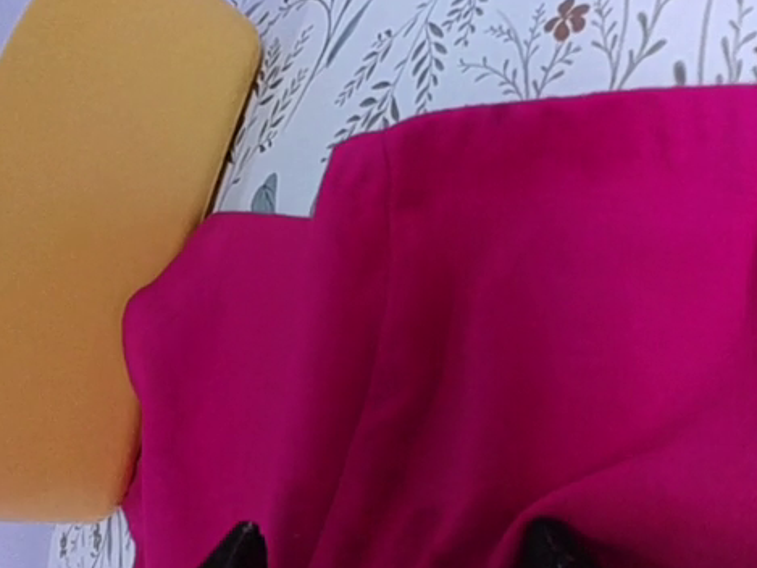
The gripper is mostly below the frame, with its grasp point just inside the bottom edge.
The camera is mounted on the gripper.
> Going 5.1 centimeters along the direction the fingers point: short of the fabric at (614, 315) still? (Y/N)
N
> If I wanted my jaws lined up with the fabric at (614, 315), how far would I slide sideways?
Right by 1.6 inches
